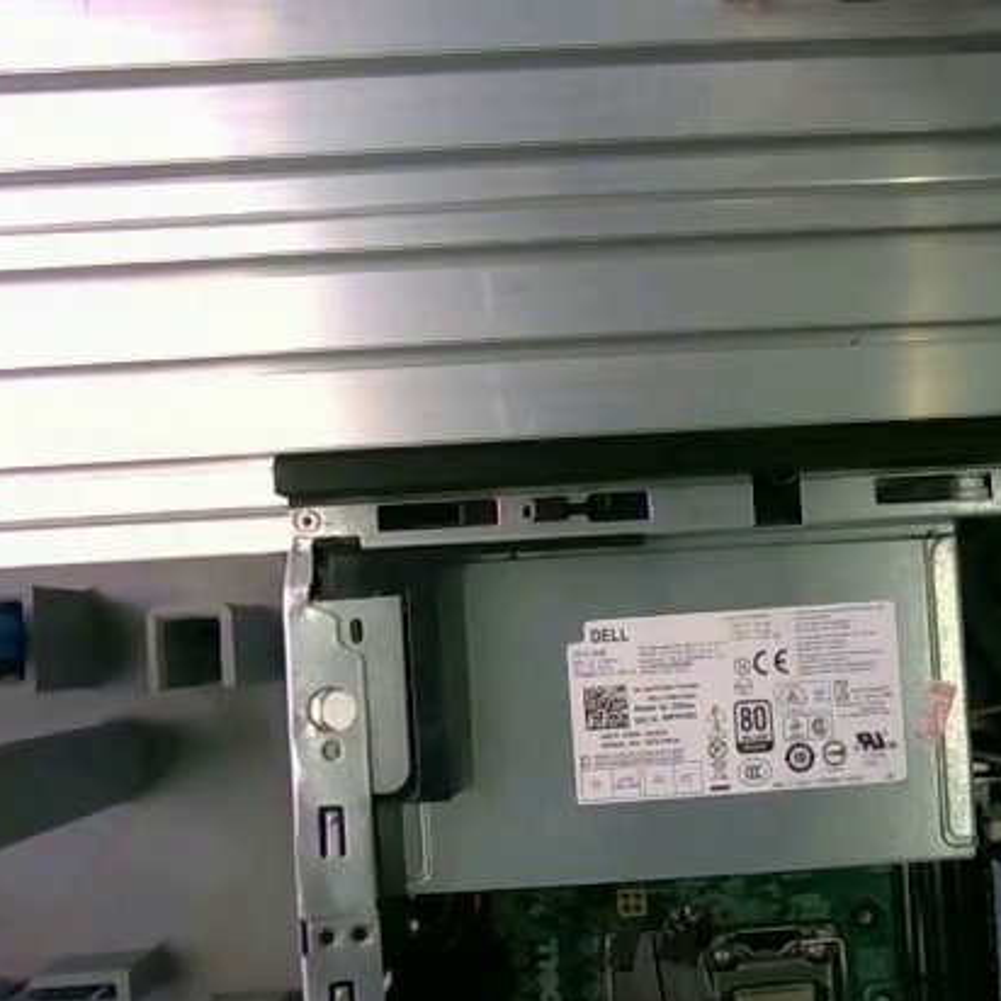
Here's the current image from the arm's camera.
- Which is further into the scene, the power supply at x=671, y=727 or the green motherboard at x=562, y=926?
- the green motherboard
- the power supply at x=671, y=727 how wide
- roughly 7.6 cm
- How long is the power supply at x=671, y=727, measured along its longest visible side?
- roughly 11.4 cm
